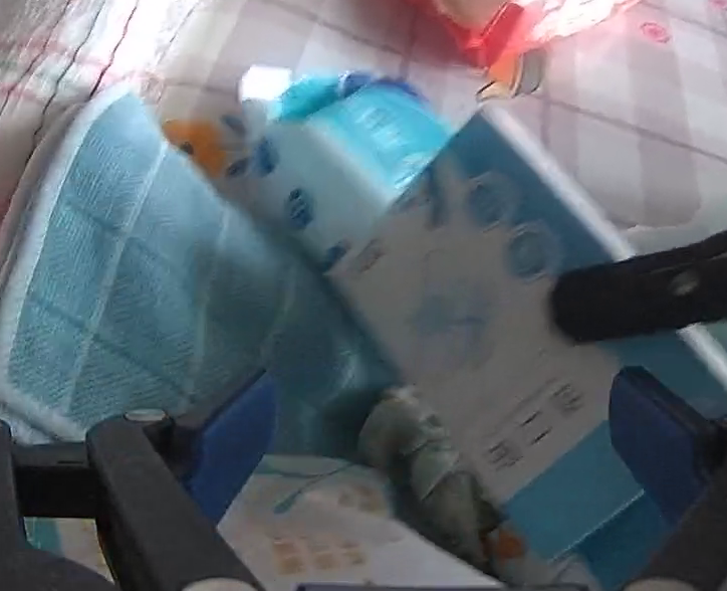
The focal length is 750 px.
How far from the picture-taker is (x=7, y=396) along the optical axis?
17.6cm

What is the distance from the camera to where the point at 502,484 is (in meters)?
0.194

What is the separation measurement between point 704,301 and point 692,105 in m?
0.337

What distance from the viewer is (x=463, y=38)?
0.366 metres

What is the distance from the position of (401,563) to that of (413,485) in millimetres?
74

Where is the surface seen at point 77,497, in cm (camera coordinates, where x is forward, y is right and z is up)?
(9.4, -3.9, -2.8)

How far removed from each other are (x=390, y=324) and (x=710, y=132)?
299mm

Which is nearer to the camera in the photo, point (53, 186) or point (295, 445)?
point (53, 186)

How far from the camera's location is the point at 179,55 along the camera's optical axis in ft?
1.098

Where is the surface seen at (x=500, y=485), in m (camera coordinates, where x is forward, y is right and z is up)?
(0.195, 0.036, -0.052)

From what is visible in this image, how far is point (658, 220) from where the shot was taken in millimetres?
359

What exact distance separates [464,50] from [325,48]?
79 mm

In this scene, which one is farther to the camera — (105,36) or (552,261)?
(105,36)

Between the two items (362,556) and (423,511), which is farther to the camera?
(423,511)

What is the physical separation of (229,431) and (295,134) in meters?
0.163

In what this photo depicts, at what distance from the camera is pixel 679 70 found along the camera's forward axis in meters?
0.437

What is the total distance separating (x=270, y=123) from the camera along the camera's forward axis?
0.271m

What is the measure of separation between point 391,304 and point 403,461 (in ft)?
0.183

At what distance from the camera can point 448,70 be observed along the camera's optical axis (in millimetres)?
382

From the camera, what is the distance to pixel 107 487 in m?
0.085

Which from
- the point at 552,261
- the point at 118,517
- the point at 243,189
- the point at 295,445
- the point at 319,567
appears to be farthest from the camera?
the point at 243,189

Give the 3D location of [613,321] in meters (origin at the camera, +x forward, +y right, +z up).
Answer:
(0.158, 0.054, -0.006)

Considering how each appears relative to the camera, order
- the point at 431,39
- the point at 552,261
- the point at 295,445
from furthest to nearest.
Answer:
the point at 431,39
the point at 295,445
the point at 552,261
